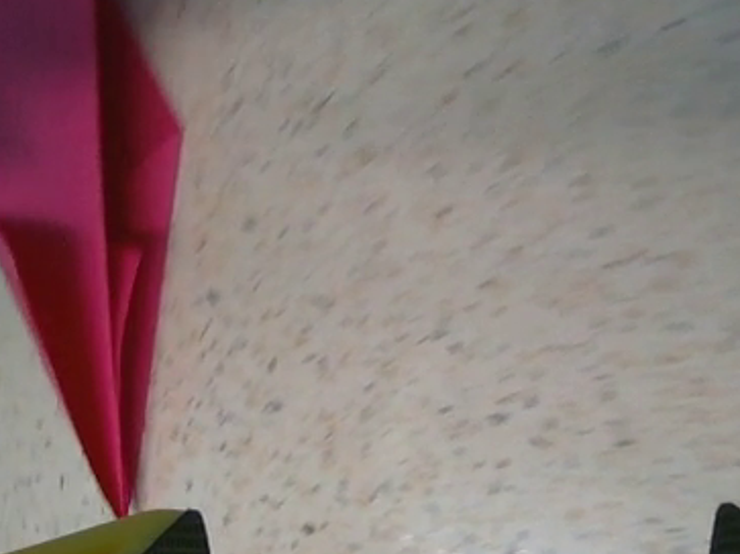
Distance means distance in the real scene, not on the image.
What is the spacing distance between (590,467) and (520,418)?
0.068 feet

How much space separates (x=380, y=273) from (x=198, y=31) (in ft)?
0.315

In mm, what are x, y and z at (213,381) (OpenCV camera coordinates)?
(-48, 32, 252)

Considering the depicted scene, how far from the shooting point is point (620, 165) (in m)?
0.183

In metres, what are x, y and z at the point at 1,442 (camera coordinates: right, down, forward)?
(-0.134, 0.061, 0.307)

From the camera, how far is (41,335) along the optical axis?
0.261 meters

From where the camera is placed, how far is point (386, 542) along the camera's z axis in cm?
22.3

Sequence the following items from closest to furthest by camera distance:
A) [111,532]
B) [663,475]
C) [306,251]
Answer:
[111,532]
[663,475]
[306,251]

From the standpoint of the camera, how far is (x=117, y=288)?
25.6cm

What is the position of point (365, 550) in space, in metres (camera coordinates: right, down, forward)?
(-0.001, 0.077, 0.227)

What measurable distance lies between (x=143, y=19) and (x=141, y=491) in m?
0.153

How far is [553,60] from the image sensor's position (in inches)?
7.45

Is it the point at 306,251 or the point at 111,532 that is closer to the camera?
the point at 111,532

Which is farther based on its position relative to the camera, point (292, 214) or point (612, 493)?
point (292, 214)

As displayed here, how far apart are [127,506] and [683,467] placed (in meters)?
0.180

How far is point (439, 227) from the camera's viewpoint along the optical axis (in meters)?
0.208

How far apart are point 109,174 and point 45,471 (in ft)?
0.367

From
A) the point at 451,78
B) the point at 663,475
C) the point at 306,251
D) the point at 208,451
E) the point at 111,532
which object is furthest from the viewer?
the point at 208,451

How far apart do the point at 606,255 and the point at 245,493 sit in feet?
0.436

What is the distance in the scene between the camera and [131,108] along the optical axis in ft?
0.851

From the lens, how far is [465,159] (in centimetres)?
20.3

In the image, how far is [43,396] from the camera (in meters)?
0.293

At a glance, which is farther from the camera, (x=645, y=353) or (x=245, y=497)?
(x=245, y=497)
